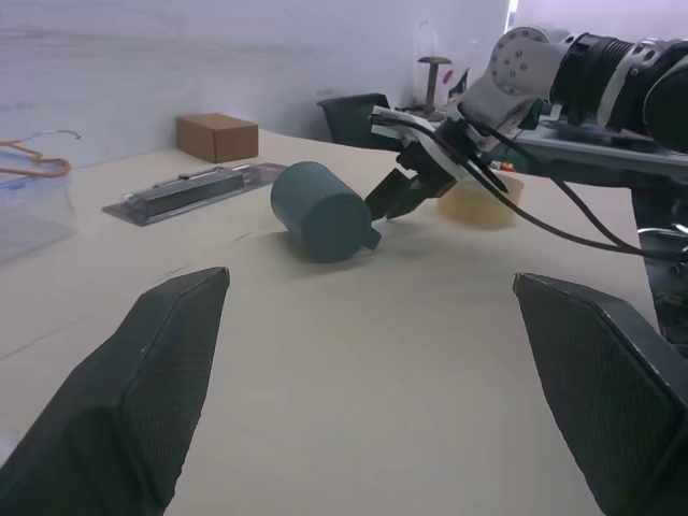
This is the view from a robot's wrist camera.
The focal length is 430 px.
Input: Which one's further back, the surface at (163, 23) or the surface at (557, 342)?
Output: the surface at (163, 23)
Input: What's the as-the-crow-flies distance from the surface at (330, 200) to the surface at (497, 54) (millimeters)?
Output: 193 millimeters
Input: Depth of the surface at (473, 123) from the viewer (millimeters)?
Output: 386 millimeters
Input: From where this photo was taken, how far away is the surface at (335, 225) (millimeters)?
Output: 388 millimeters
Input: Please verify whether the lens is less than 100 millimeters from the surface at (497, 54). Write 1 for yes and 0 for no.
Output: 0
